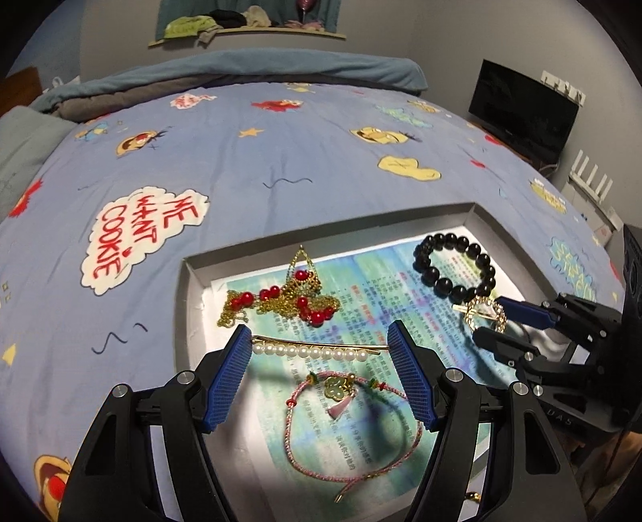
1. Is the surface at (257, 245) more than 40 centimeters from where the picture was taken? Answer yes or no.
no
2. How far away does the surface at (513, 333) sit from the point where this was shot (centimetres)?
16.6 centimeters
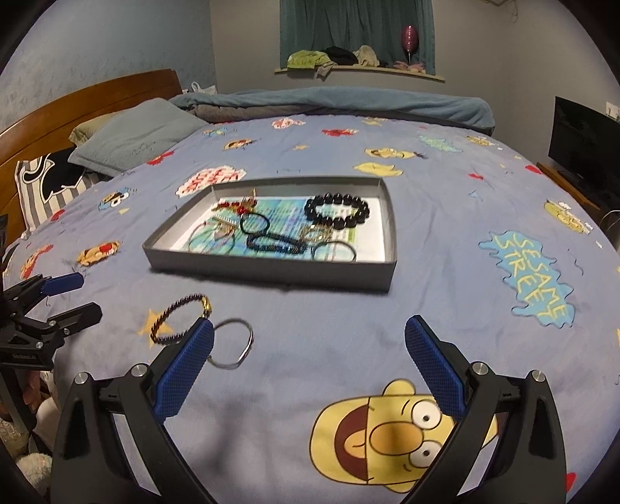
3. Is the surface at (203, 203) more than 20 centimeters from where the picture was taken? Answer yes or no.
yes
4. How far away does the surface at (284, 285) sit from the point where this was shot (centimetres)?
22.6 centimeters
